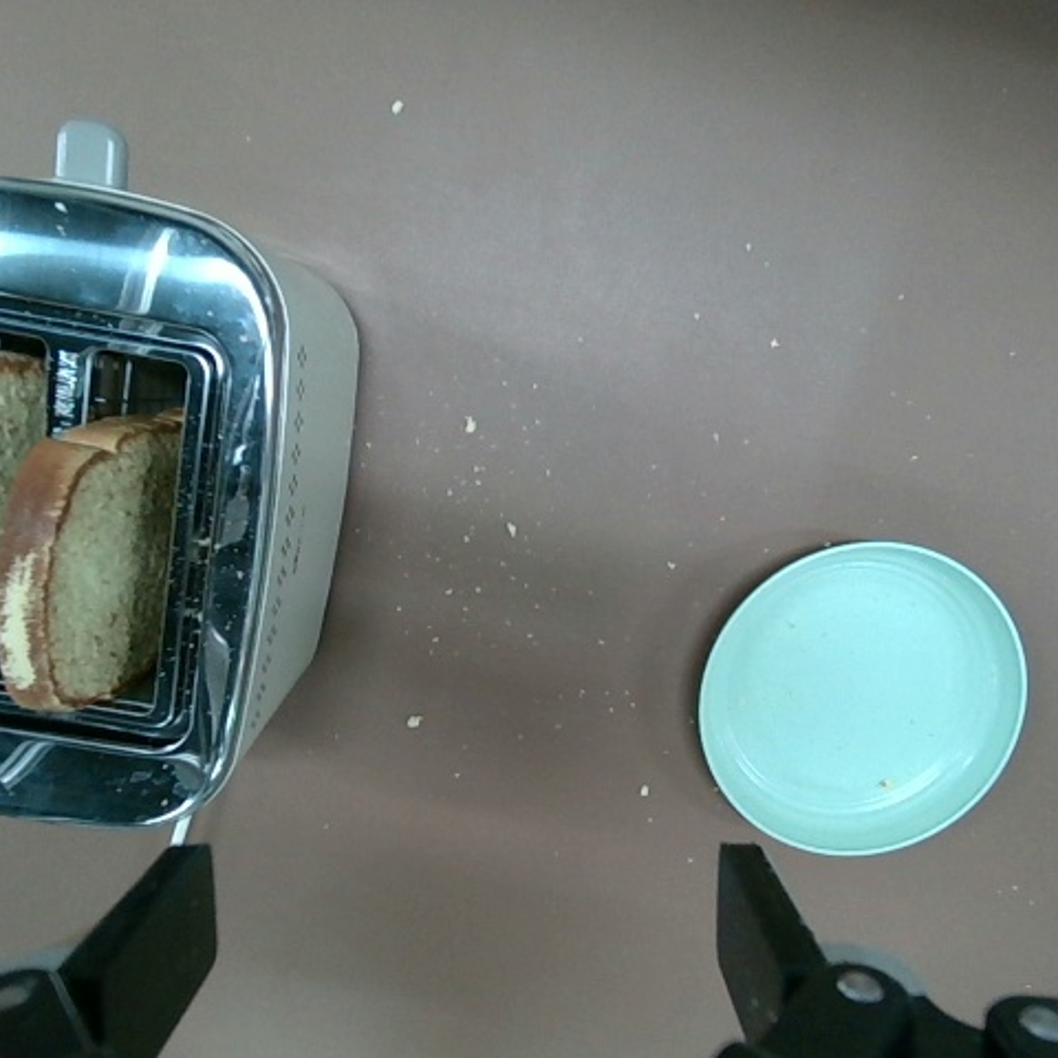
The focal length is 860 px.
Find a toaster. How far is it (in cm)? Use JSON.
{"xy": [150, 309], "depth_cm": 30.6}
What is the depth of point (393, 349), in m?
0.488
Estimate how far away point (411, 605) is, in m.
0.516
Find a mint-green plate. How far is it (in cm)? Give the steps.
Position in the image: (865, 677)
Edges: (702, 698), (1026, 698)
Span in the image = 1026 − 702 = 324 px
True span ≈ 19.8 cm
Distance from the camera = focal length × true span / span in the image = 860 × 19.8 / 324 = 52.6 cm
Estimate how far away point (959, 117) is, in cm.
47.2
